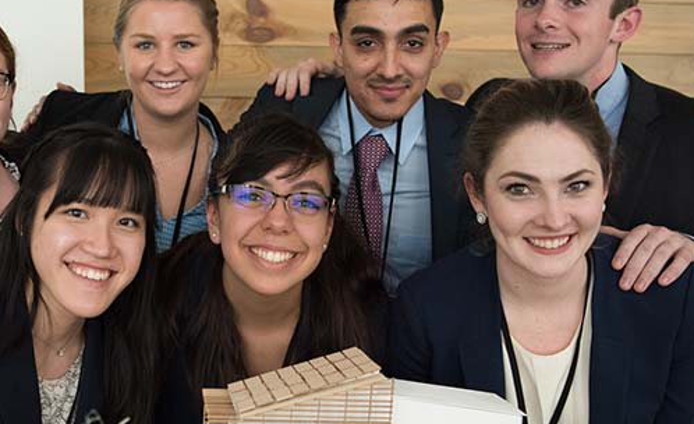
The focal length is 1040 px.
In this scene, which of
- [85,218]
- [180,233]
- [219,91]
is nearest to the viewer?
[85,218]

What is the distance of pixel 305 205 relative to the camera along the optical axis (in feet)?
6.97

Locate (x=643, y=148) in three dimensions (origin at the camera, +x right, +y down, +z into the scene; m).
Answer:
(0.73, -0.15, 2.62)

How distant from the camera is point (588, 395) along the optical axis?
204 centimetres

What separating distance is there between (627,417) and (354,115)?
1.14m

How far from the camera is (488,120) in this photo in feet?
7.08

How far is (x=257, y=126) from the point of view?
2181 millimetres

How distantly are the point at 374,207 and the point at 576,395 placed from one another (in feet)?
2.76

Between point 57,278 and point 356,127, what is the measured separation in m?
1.10

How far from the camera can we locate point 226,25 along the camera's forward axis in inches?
137

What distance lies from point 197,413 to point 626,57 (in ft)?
7.79

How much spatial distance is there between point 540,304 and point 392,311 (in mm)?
318

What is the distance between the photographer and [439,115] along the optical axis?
278 centimetres

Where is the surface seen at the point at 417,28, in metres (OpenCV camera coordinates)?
(0.18, -0.47, 2.68)

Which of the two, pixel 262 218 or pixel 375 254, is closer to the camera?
pixel 262 218

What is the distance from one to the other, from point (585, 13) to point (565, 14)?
0.05 metres

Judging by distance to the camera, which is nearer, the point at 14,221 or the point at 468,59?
the point at 14,221

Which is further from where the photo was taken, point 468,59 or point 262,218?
point 468,59

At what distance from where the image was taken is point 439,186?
2.67 meters

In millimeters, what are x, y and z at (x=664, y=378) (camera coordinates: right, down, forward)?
(620, 327, 2066)

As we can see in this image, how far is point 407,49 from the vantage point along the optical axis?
2.70 metres

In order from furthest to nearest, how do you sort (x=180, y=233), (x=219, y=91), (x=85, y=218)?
(x=219, y=91) → (x=180, y=233) → (x=85, y=218)

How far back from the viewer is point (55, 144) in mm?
1998
